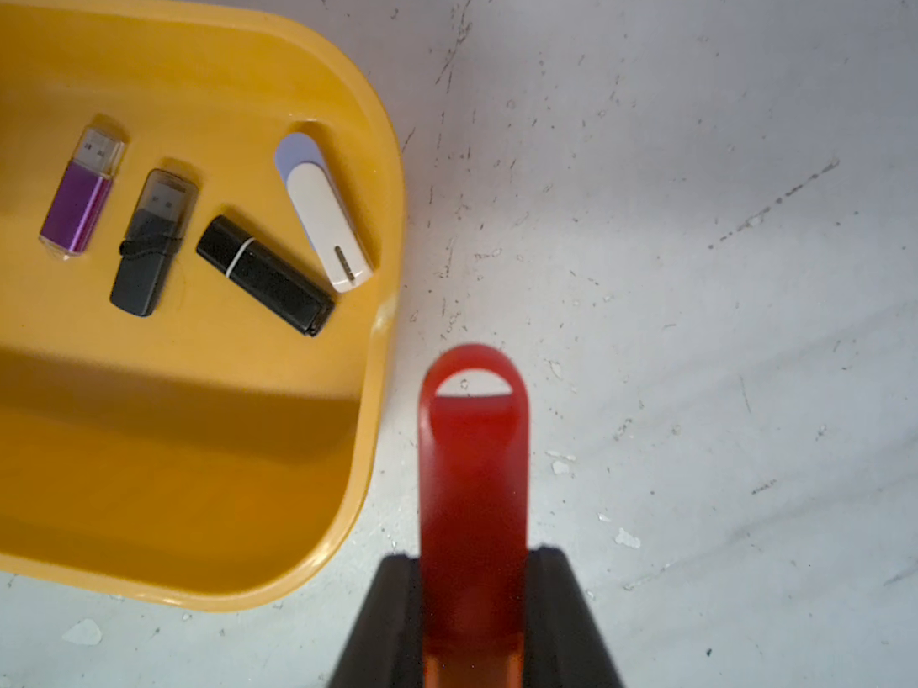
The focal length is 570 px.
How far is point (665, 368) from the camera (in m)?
0.217
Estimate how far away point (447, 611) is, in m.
0.079
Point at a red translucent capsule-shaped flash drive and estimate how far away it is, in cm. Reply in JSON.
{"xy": [457, 466], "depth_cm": 7.8}
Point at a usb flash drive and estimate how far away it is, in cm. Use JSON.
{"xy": [87, 178], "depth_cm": 22.7}
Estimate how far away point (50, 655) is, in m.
0.247
